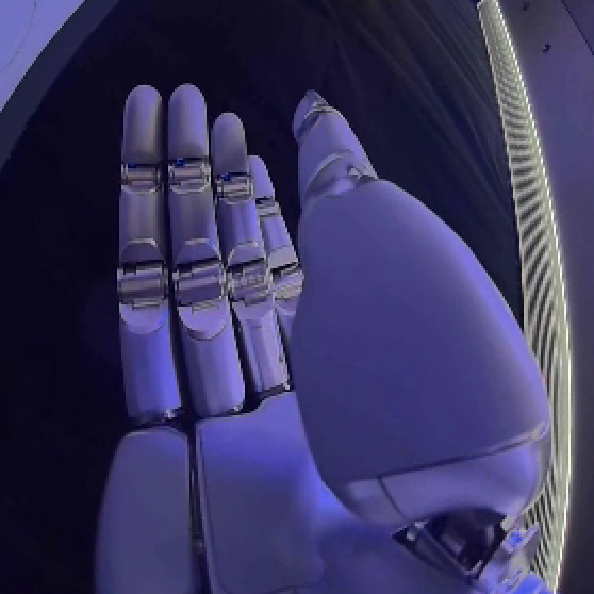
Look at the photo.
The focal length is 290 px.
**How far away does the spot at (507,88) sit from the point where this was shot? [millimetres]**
1372mm

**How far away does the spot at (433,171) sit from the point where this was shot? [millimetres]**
915mm

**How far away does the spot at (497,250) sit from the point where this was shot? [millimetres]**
1075mm

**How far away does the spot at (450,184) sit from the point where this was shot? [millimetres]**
957mm

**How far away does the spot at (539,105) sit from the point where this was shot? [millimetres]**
1197mm

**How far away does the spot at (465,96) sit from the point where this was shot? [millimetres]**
1163mm

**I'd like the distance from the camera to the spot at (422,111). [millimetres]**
933mm

